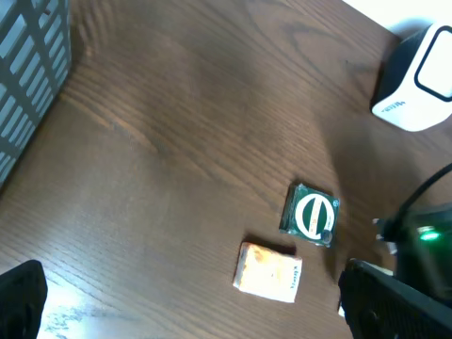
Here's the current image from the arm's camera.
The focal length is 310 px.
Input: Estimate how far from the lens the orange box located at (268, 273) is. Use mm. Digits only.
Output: 350
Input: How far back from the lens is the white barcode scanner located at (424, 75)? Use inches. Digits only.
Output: 15.6
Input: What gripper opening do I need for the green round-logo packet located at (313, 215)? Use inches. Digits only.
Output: 2.6
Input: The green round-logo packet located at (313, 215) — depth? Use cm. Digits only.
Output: 38.1
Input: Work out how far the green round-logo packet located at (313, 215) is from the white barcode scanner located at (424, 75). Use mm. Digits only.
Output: 237
